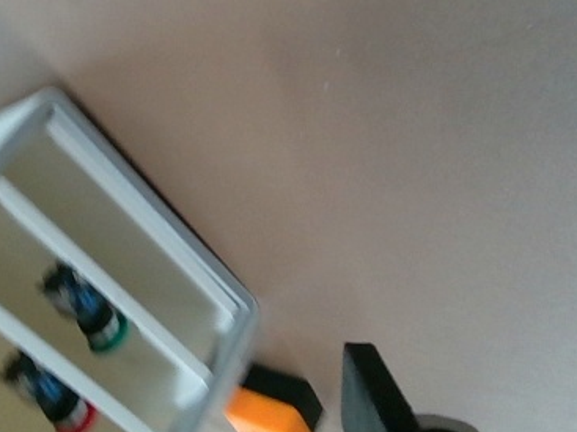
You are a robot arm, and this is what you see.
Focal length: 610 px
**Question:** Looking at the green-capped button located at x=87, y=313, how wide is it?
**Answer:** 1.2 inches

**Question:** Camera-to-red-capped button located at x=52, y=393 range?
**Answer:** 17.8 inches

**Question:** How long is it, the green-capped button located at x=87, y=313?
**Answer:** 3.3 inches

